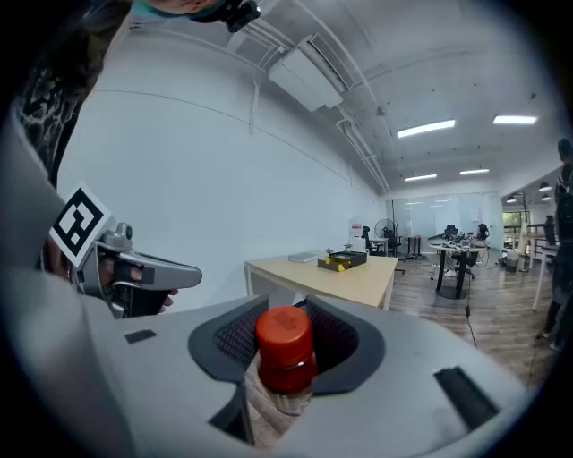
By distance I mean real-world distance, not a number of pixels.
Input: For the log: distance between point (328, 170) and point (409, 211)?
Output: 449 centimeters
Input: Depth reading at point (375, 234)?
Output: 494 centimeters
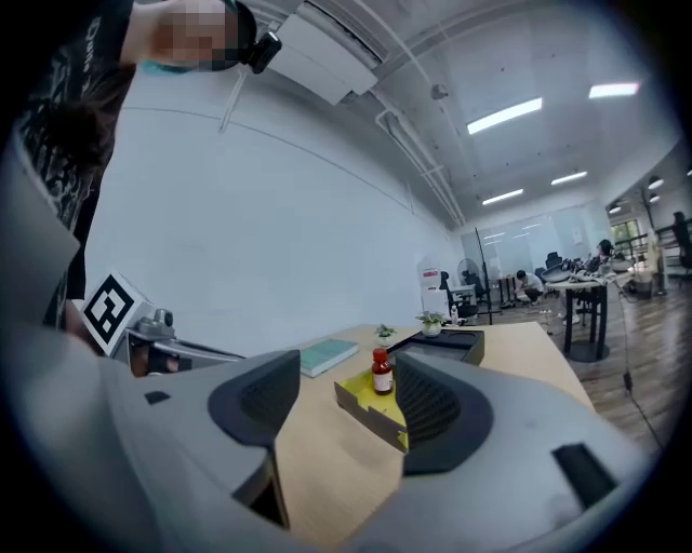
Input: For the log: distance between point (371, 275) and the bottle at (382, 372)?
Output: 115 centimeters
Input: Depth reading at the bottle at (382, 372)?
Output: 32 centimeters
